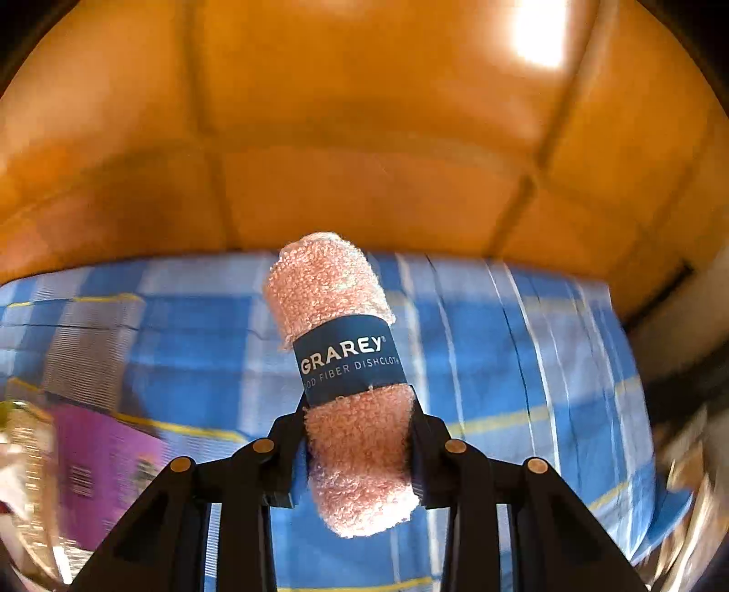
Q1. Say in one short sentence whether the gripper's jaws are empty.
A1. No, the jaws are holding a rolled pink cloth.

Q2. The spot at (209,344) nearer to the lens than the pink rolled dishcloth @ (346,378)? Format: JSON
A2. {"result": false}

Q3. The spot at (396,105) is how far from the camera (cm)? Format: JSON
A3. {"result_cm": 23}

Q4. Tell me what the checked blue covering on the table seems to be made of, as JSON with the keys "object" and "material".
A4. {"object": "checked blue covering", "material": "woven fabric"}

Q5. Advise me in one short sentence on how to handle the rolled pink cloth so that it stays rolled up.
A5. Grip it gently around its middle and keep the dark paper band from slipping off or tearing.

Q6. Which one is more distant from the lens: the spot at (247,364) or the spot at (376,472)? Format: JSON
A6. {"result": "spot at (247,364)"}

